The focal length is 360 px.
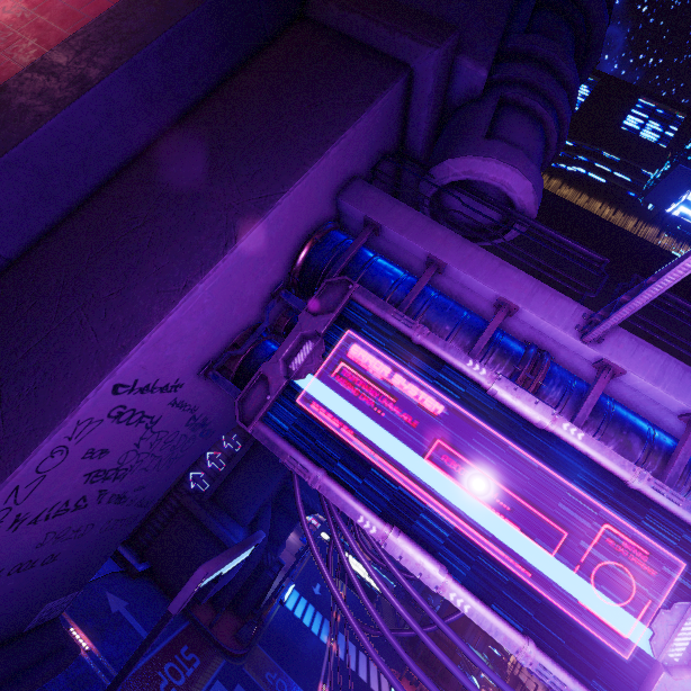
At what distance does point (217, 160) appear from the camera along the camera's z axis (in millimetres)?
6322

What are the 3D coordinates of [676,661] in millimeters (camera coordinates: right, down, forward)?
(4278, 4073, 4623)

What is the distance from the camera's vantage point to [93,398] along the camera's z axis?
16.8ft

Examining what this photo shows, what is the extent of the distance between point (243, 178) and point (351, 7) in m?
4.33

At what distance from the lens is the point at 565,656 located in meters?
4.85

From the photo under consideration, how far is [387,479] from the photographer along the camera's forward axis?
5.62 m

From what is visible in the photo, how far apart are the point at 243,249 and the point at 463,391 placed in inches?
166

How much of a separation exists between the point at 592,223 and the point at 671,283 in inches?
3360

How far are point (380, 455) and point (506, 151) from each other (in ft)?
20.2

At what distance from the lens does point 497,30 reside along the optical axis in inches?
294

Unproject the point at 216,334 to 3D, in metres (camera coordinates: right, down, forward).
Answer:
(-2.41, -0.20, 6.75)

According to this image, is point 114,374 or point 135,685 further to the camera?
point 135,685

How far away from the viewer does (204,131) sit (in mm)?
6561

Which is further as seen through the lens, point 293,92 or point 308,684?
point 308,684

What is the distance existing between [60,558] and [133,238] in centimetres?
615

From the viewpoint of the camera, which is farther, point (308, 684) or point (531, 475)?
point (308, 684)

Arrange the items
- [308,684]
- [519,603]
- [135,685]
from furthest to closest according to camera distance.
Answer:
[308,684]
[135,685]
[519,603]

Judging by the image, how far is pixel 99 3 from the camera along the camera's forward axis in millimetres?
6504

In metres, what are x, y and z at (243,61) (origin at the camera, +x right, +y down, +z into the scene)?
(-1.99, -5.56, 7.04)

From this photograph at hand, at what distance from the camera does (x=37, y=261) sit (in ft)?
19.1

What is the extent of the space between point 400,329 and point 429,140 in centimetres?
557

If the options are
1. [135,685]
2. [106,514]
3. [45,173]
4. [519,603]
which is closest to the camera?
[519,603]

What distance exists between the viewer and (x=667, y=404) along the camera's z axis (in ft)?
19.5
